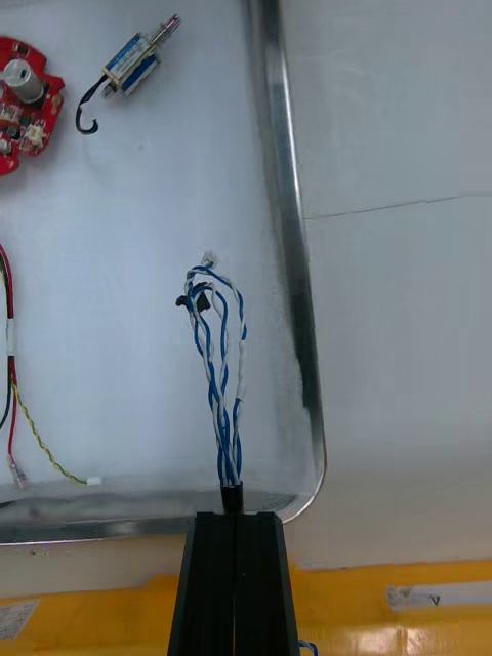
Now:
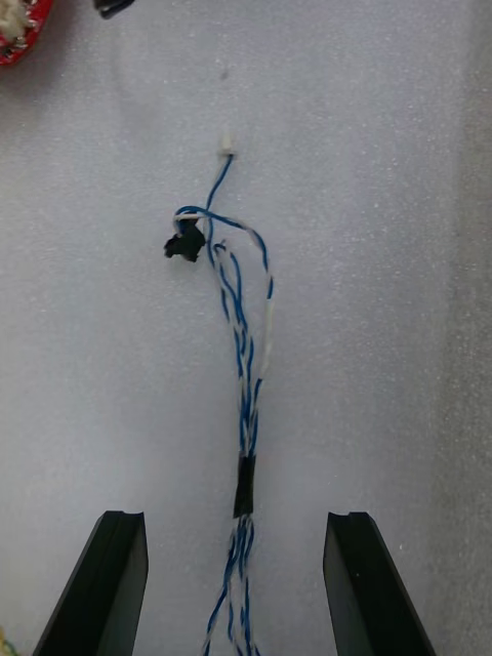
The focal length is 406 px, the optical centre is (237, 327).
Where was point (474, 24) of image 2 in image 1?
[255, 119]
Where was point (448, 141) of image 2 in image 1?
[252, 171]
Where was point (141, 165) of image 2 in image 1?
[108, 194]
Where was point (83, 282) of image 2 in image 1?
[83, 257]
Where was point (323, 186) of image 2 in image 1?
[198, 196]
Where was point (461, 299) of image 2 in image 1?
[269, 243]
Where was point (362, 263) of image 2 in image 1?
[221, 231]
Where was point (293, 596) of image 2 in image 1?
[210, 408]
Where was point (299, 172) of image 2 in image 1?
[186, 191]
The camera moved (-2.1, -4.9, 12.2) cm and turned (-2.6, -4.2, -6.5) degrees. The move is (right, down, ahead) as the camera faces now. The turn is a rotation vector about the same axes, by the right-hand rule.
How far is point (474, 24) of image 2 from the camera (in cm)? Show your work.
Match in image 1: (255, 119)
Lens distortion: too large to triangulate
Estimated depth ≈ 10.7 cm
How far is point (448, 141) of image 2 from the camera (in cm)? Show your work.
Match in image 1: (252, 171)
Lens distortion: small
With the camera's turn undone = (252, 171) rotated by (2.6, 4.2, 6.5) degrees = (302, 153)
Parallax in x = 302 - 448 = -146 px
Pixels from centre = 302 - 237 = 65 px
Depth = (focal length × move right - pixels from centre × move ahead) / parallax = (406 × (-2.1) - 65 × 12.2) / (-146) = (-852.6 - 793) / (-146) = -1645.6 / (-146) = 11.3 cm
